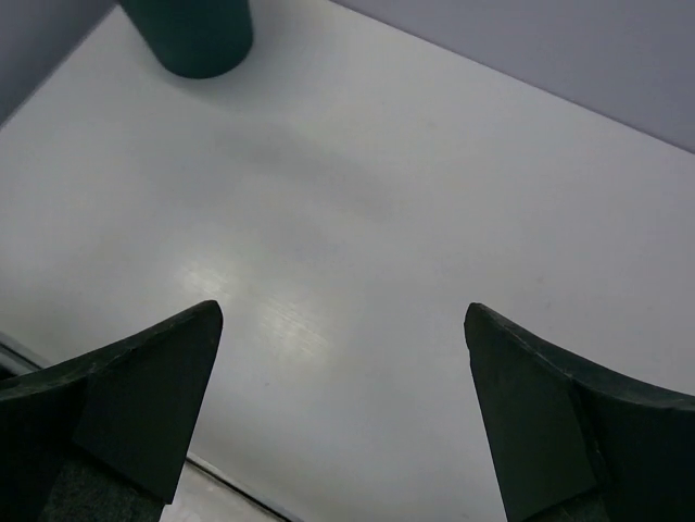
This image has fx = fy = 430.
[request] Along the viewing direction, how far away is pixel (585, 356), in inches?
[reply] Roughly 21.0in
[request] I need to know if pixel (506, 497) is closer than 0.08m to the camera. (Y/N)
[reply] N
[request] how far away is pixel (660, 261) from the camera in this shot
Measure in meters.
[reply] Roughly 0.572m
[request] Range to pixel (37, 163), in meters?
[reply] Roughly 0.613m
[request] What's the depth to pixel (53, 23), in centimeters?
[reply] Roughly 68.1cm
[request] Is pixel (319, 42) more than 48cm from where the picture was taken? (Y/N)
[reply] Y
